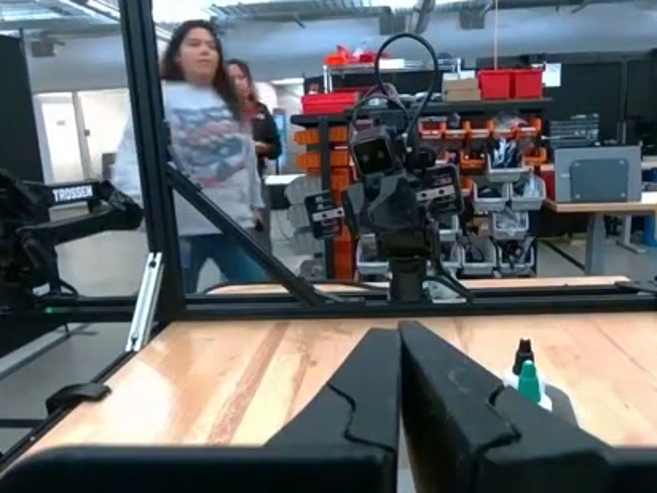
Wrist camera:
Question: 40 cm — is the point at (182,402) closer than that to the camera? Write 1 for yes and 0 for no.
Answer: 0

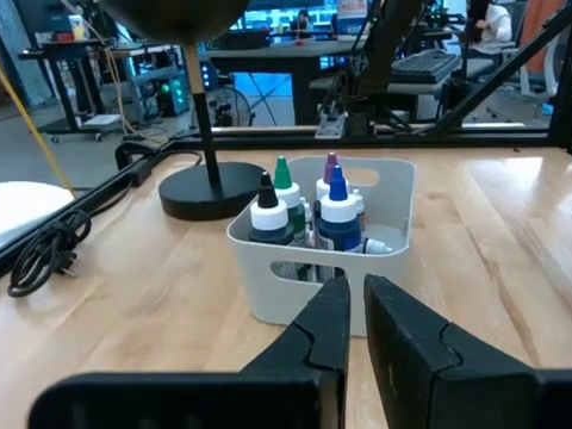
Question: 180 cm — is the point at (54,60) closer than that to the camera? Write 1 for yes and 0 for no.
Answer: 0

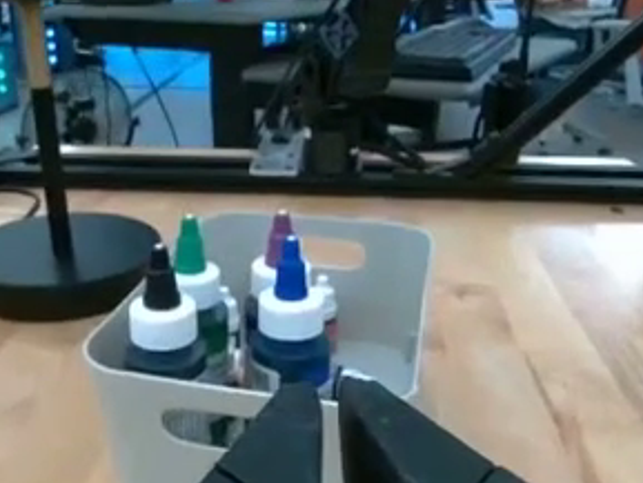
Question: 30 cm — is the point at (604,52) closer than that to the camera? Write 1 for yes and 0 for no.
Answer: 0

